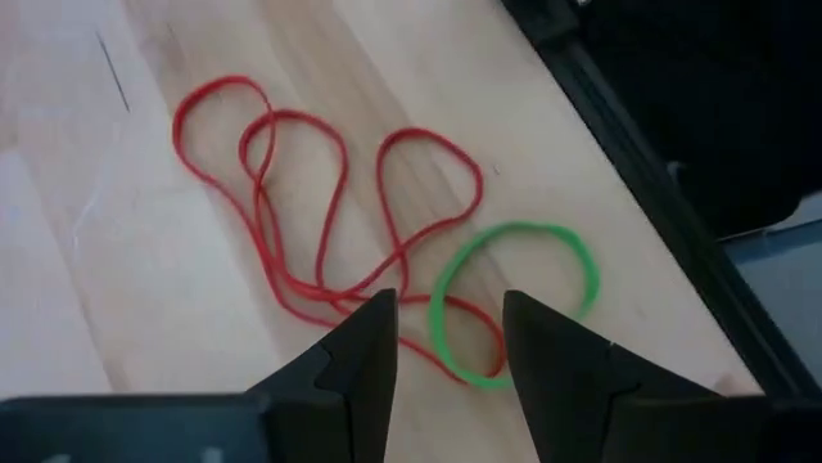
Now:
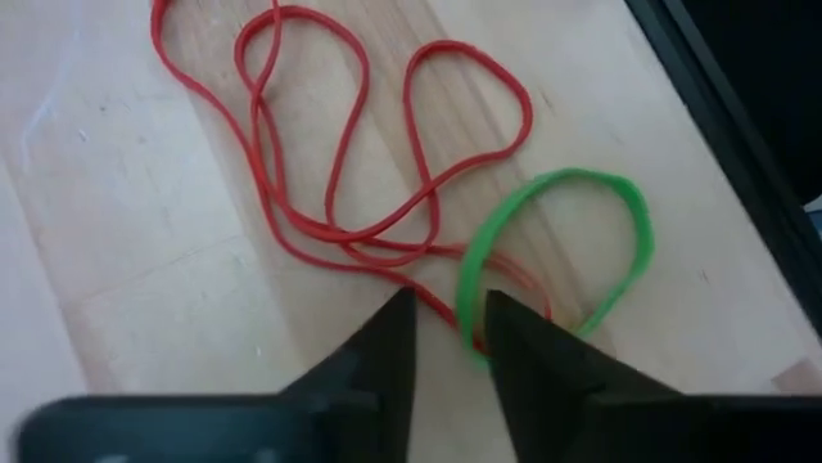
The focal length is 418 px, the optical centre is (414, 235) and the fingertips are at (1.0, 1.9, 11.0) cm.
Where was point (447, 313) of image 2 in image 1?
[425, 350]
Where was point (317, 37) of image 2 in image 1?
[305, 133]
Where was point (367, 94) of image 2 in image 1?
[347, 175]
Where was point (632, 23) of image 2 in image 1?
[563, 98]
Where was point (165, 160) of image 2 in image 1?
[185, 240]
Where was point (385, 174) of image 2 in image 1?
[363, 242]
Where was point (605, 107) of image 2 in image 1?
[544, 171]
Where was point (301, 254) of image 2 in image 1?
[298, 313]
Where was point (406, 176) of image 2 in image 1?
[381, 243]
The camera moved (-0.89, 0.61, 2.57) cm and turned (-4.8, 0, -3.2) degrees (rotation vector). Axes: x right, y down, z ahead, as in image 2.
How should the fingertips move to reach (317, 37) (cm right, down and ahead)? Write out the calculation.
Match in image 1: (305, 133)
Lens distortion: small
Without the rotation = (305, 133) rotated by (4.8, 0, 3.2) degrees = (309, 89)
Parallax in y = 89 - 37 = 52 px
Pixels from centre = 89 - 235 = -146 px
Depth = (focal length * move down - pixels from centre * move ahead) / parallax = (418 * 0.61 - (-146) * 2.57) / 52 = (254.98 - (-375.22)) / 52 = 630.2 / 52 = 12.1 cm
Right of the camera = (x - centre x) * depth / focal length = (317 - 414) * 12.1 / 418 = -2.8 cm
Down from the camera = (y - centre y) * depth / focal length = (37 - 235) * 12.1 / 418 = -5.7 cm
Offset = (right, down, depth) - fingertips = (-2.8, -5.7, 12.1) - (1.0, 1.9, 11.0) = (-3.8, -7.6, 1.1) cm
Would the fingertips close on that exact spot? no
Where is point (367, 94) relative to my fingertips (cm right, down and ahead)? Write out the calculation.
Match in image 1: (347, 175)
Lens distortion: small
Without the rotation = (347, 175) rotated by (4.8, 0, 3.2) degrees = (350, 135)
Parallax in y = 135 - 94 = 41 px
Pixels from centre = 135 - 235 = -100 px
Depth = (focal length * move down - pixels from centre * move ahead) / parallax = (418 * 0.61 - (-100) * 2.57) / 41 = (254.98 - (-257)) / 41 = 511.98 / 41 = 12.5 cm
Right of the camera = (x - centre x) * depth / focal length = (367 - 414) * 12.5 / 418 = -1.4 cm
Down from the camera = (y - centre y) * depth / focal length = (94 - 235) * 12.5 / 418 = -4.2 cm
Offset = (right, down, depth) - fingertips = (-1.4, -4.2, 12.5) - (1.0, 1.9, 11.0) = (-2.4, -6.1, 1.5) cm
Would the fingertips close on that exact spot? no
